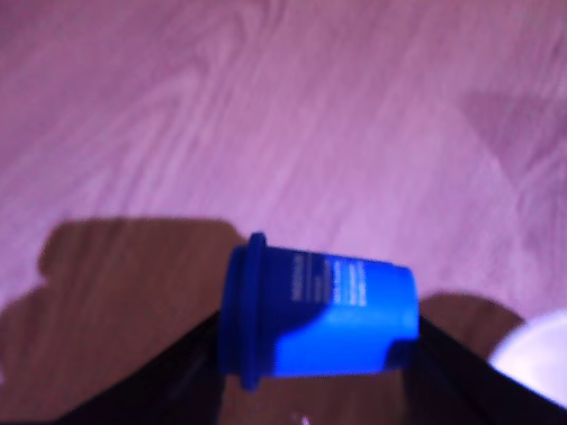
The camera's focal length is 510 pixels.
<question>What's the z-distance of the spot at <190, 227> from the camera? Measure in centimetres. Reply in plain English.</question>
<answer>Its depth is about 24.4cm.</answer>
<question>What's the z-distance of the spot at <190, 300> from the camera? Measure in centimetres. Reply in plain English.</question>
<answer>Its depth is about 23.0cm.</answer>
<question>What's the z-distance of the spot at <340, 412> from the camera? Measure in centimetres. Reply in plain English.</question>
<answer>Its depth is about 21.7cm.</answer>
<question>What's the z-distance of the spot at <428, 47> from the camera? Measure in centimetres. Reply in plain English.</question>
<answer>Its depth is about 30.6cm.</answer>
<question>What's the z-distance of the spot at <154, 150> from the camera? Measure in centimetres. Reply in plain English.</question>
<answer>Its depth is about 26.0cm.</answer>
